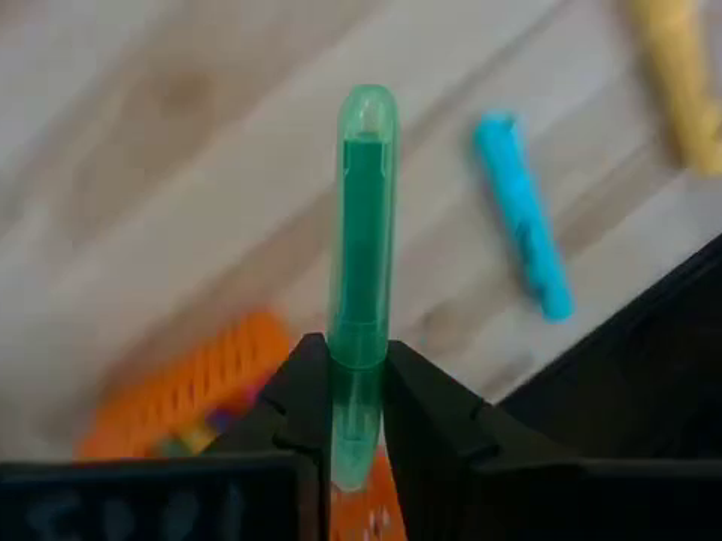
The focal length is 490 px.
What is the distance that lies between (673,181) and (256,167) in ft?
0.726

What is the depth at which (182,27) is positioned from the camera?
0.156 metres

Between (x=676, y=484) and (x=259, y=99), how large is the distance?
0.169 m

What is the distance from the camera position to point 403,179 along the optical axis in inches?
8.35

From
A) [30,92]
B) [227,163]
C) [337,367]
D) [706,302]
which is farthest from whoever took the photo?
[706,302]

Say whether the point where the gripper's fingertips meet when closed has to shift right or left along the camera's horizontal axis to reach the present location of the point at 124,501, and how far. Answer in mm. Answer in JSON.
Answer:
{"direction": "left", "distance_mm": 18}

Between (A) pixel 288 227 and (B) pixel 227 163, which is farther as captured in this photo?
(A) pixel 288 227

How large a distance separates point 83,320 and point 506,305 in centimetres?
20.7

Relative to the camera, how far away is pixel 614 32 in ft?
0.712

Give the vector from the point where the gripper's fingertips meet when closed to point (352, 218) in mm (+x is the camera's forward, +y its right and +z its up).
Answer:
(-32, -2, 28)

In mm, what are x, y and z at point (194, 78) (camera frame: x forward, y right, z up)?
(164, -58, 66)

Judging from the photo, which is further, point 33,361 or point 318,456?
point 33,361

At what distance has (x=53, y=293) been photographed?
0.178 metres

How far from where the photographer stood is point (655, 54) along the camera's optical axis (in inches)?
8.78

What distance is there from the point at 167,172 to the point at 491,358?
0.201 m

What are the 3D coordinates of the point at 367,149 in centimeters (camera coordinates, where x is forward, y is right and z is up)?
(7.4, 0.1, 1.8)

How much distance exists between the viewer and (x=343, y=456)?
0.296 ft

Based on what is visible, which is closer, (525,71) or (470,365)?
(525,71)

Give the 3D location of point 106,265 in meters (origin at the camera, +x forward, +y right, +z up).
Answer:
(0.181, -0.099, 0.002)

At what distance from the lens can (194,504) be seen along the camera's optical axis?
3.5 cm

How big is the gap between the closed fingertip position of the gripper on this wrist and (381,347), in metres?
0.021

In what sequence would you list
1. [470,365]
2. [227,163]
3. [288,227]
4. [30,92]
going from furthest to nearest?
[470,365] > [288,227] > [227,163] > [30,92]

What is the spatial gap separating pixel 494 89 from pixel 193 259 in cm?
14.3

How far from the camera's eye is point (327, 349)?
97 mm

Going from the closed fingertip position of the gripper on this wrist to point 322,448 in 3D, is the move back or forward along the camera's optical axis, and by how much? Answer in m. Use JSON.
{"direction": "back", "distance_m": 0.042}

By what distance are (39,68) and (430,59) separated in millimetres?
138

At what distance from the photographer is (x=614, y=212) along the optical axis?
0.875ft
